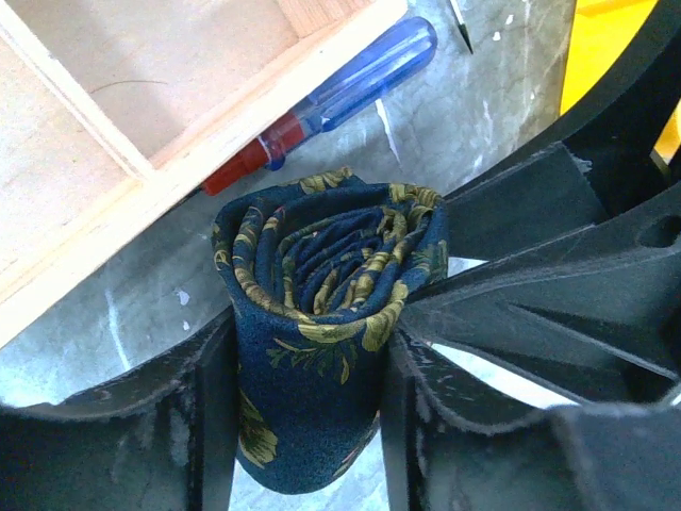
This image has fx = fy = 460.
depth at point <465, 137>: 8 inches
point <84, 33> distance to camera: 5 inches
point <96, 379> distance from viewpoint: 6 inches
deeper object, point <453, 253> vs point <140, 192>: point <453, 253>
depth reading for point <415, 336>: 4 inches
